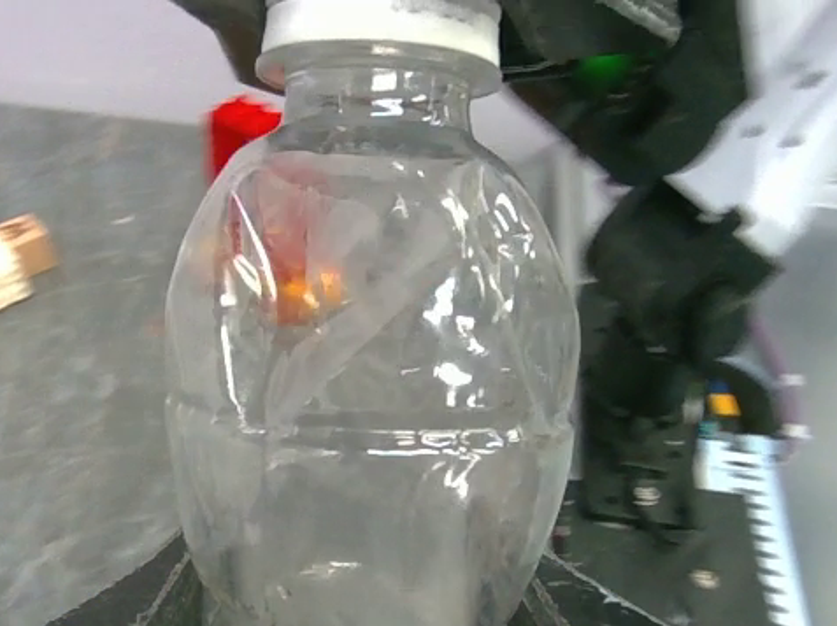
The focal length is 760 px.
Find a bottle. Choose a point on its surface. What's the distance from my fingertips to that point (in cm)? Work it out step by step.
Where the fingertips would meet: at (356, 518), depth ≈ 14.9 cm
Bottle: at (372, 320), depth ≈ 8.5 cm
Ahead = object depth − fingertip depth = 8.5 − 14.9 = -6.4 cm
Right of the fingertips ≈ 0.3 cm
Down from the fingertips ≈ -3.0 cm
Straight-line distance = √(ahead² + right² + down²) = √((-6.4)² + 0.3² + (-3.0)²) = 7.1 cm
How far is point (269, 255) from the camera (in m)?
0.087
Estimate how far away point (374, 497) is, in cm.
8.6
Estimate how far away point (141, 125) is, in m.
0.671
